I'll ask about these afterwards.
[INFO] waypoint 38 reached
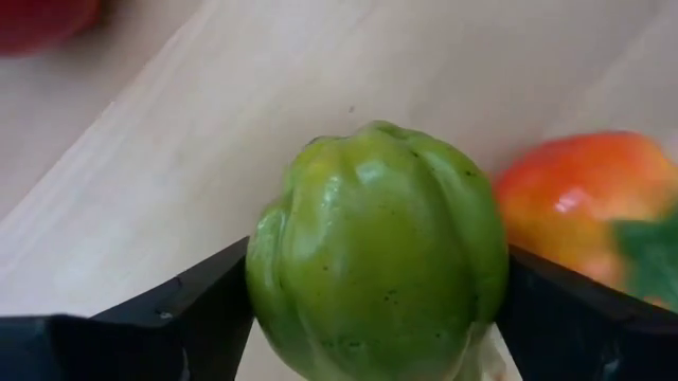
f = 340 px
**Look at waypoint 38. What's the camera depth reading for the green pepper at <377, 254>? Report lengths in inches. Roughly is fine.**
Somewhere near 3 inches.

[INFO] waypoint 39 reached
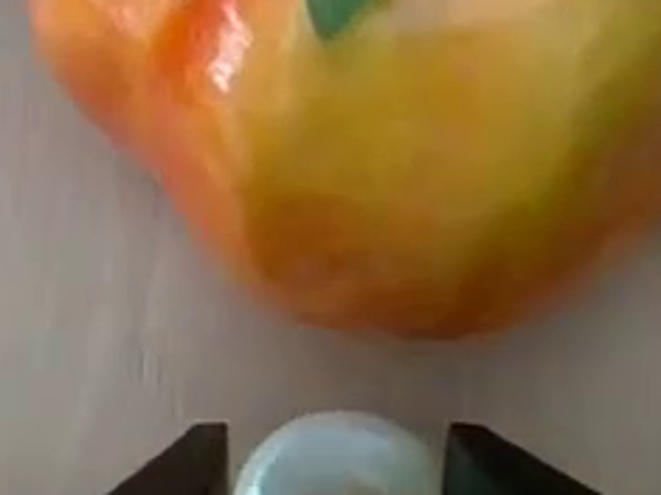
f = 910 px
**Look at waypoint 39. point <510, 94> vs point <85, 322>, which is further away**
That would be point <85, 322>.

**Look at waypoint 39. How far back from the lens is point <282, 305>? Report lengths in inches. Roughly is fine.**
4 inches or so.

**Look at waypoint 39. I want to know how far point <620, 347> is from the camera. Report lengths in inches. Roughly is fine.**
It's about 5 inches away.

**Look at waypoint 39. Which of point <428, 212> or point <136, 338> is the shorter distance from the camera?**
Point <428, 212> is closer.

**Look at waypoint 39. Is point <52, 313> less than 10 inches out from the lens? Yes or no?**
Yes.

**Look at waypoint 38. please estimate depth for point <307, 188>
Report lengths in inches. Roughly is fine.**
Roughly 3 inches.

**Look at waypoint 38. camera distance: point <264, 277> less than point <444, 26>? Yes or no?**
Yes.

